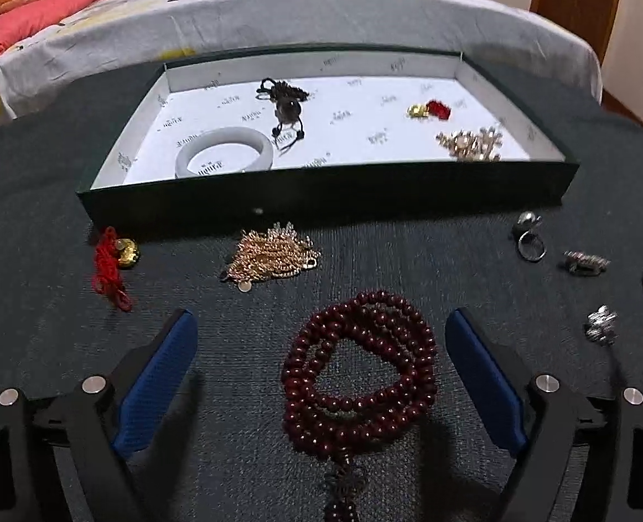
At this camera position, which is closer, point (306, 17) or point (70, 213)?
point (70, 213)

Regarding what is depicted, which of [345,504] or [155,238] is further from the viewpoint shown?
[155,238]

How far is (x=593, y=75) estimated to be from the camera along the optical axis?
0.457 meters

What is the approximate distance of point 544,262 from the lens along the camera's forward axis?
0.564 ft

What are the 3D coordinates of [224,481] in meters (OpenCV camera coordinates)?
(-0.037, 0.086, 0.108)

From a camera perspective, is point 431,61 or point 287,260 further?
point 431,61

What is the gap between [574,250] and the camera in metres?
0.177

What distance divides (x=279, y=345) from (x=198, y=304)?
1.77 inches

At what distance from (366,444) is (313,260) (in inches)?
3.66

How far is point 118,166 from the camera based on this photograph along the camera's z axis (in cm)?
20.6

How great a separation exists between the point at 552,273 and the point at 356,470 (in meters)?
0.151

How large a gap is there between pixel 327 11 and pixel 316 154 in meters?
0.375

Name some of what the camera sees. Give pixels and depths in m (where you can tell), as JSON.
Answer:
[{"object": "tray", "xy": [322, 197], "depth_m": 0.180}, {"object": "gold chain", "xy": [272, 252]}, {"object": "beads", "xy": [361, 374], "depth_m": 0.138}, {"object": "red cord", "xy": [109, 266]}]

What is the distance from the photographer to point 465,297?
16.0 centimetres

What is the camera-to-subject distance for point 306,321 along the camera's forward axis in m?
0.153

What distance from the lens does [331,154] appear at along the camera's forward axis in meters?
0.228

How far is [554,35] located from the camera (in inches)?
16.53

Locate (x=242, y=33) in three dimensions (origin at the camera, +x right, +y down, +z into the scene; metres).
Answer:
(-0.130, -0.363, 0.451)
